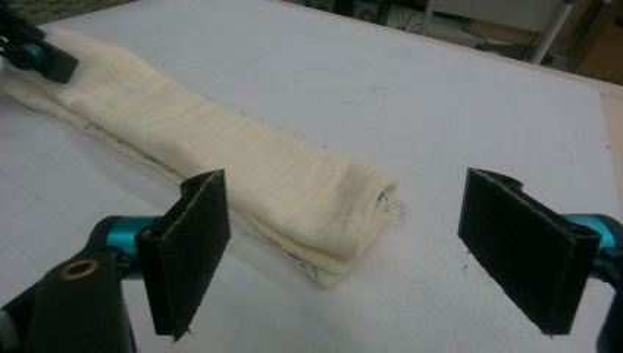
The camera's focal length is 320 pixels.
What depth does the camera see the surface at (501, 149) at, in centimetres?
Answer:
Approx. 25.3 centimetres
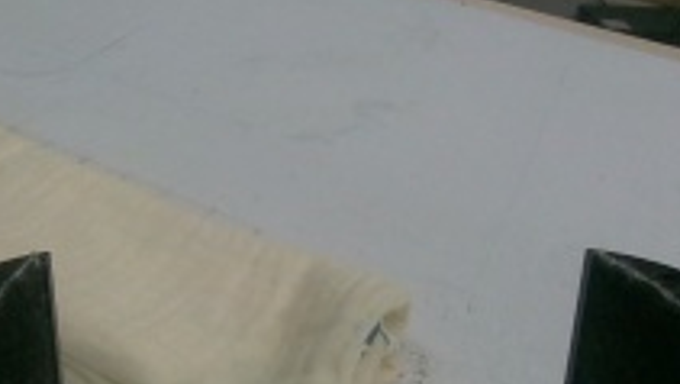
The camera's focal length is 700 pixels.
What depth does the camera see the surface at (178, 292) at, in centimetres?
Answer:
Approx. 19.4 centimetres
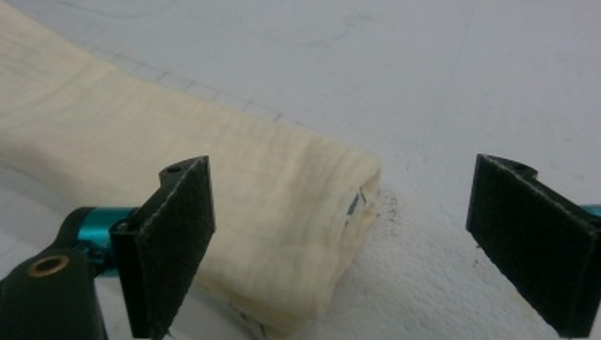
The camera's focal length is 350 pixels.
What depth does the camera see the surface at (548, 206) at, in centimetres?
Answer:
Approx. 7.0 centimetres
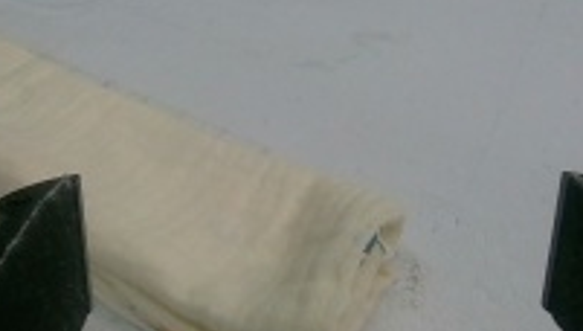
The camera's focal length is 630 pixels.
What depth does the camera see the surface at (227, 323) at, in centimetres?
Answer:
Approx. 16.0 centimetres
